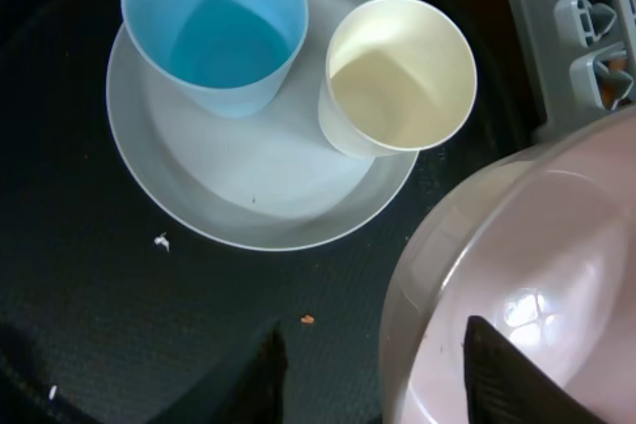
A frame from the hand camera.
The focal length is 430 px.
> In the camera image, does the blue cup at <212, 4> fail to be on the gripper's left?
no
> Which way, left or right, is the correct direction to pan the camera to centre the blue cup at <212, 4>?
left
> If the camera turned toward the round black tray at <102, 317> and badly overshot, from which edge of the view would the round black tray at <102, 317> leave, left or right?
right
